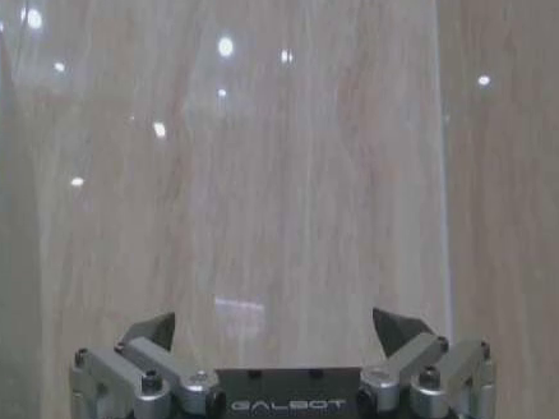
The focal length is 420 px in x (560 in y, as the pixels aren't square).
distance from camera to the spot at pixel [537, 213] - 32 centimetres.
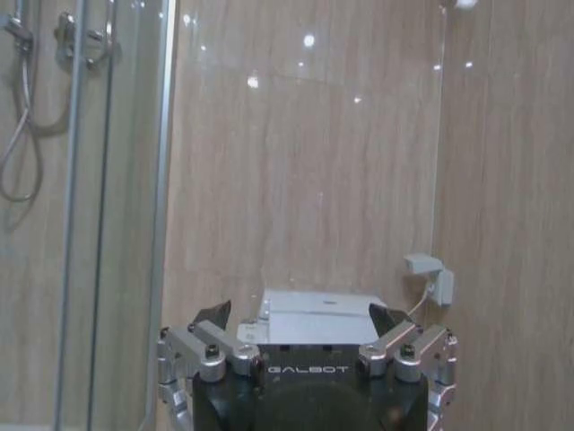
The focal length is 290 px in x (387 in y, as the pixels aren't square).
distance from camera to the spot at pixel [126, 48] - 74 centimetres.
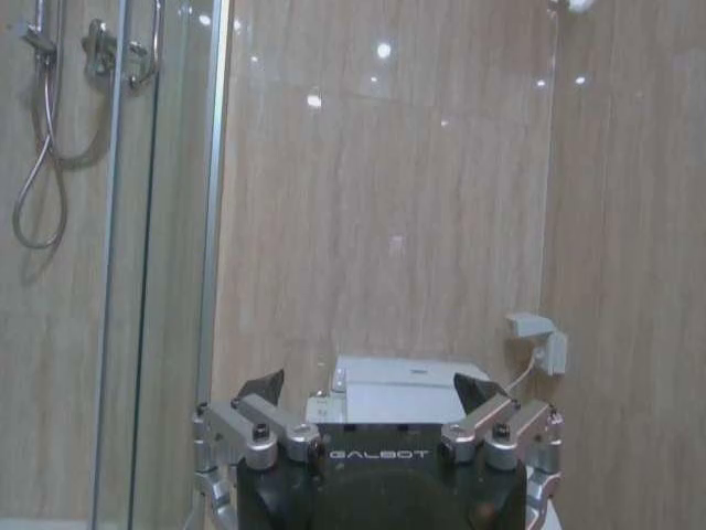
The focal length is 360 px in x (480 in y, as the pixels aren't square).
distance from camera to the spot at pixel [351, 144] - 108 centimetres.
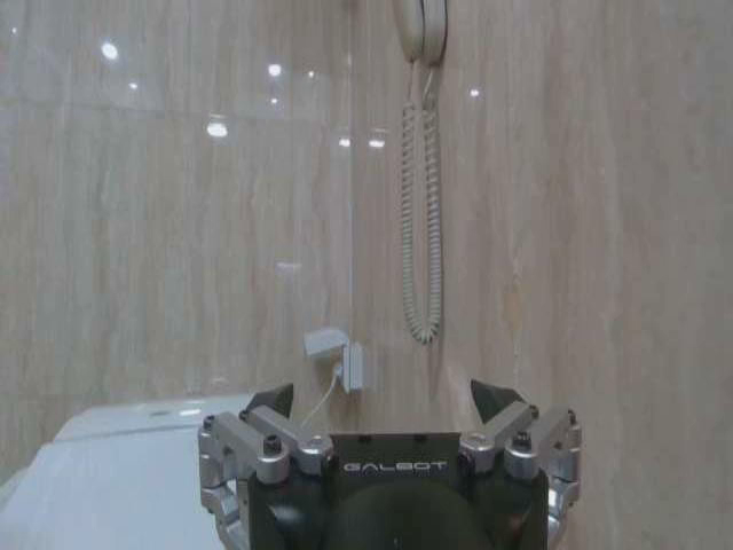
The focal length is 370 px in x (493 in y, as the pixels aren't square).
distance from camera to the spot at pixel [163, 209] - 101 centimetres.
